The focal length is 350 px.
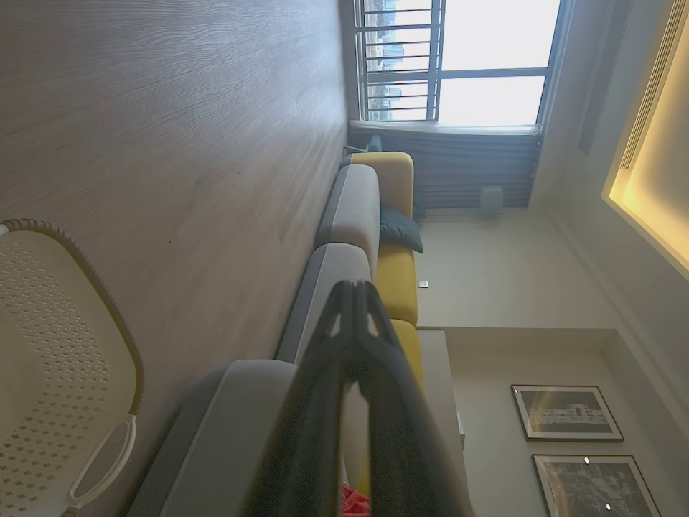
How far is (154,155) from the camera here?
73.5cm

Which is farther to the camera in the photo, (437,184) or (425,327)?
(437,184)

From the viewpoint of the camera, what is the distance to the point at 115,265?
0.636m

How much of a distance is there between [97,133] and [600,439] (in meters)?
2.871

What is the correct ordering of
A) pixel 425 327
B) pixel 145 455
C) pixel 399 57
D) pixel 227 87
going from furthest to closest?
pixel 399 57
pixel 425 327
pixel 227 87
pixel 145 455

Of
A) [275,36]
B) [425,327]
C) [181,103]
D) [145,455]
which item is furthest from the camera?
[425,327]

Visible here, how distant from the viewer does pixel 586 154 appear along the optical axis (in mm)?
3250

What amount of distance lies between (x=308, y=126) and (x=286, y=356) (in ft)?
4.280

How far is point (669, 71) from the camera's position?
8.335 ft

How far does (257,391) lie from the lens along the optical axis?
0.752m

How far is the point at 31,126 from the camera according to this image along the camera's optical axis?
483 millimetres

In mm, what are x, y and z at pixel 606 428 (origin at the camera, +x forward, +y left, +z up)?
(2161, -1689, -1103)

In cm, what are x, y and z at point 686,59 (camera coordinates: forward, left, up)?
(240.7, -263.5, 154.0)

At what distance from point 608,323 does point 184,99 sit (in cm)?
300.8

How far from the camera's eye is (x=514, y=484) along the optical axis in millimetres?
1964

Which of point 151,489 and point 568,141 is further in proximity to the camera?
point 568,141

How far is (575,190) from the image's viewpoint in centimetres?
339.5

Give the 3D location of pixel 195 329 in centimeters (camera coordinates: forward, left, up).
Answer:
(89.1, 37.0, -17.5)

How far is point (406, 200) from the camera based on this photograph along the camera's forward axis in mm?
3031

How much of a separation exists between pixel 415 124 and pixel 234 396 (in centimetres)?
346.6

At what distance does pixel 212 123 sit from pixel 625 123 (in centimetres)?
335.0

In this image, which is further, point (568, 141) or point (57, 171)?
point (568, 141)

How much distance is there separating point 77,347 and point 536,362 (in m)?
2.879
